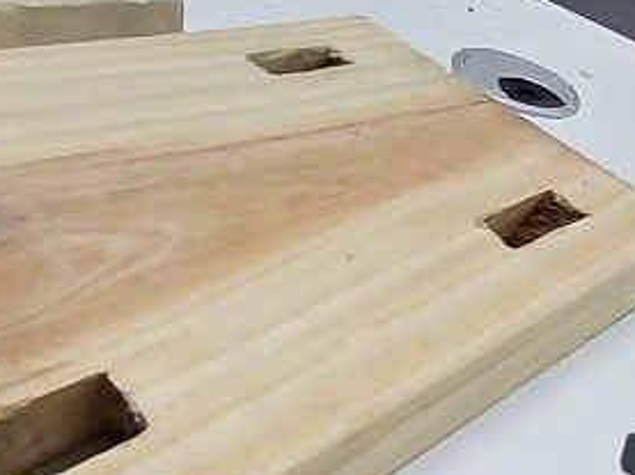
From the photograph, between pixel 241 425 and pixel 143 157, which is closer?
pixel 241 425

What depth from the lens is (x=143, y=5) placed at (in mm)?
236

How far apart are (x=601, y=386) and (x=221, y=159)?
113 millimetres

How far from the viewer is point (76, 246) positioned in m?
0.137

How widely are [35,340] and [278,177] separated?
3.01 inches

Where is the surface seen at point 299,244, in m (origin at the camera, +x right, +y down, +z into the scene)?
(-0.004, 0.002, 0.155)

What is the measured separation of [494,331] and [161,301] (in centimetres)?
6.9

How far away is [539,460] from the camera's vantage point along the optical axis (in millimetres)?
152

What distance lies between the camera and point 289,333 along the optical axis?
132 millimetres

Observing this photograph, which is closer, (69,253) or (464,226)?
(69,253)

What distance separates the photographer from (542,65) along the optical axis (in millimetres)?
355

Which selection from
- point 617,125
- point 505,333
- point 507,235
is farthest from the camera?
point 617,125

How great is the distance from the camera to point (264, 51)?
0.752 ft

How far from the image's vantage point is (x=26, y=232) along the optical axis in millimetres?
137

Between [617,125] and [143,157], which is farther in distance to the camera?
[617,125]

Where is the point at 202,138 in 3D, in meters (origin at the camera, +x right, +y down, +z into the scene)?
(-0.028, -0.023, 0.181)

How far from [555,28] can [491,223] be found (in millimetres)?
251

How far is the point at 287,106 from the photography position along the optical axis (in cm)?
20.5

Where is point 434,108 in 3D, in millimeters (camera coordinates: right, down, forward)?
(35, -37, 225)

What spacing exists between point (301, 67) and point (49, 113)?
0.303ft

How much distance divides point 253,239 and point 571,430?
8.8cm

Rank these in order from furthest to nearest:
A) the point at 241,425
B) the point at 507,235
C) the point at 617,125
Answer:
the point at 617,125
the point at 507,235
the point at 241,425

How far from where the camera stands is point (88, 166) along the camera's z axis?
159 millimetres
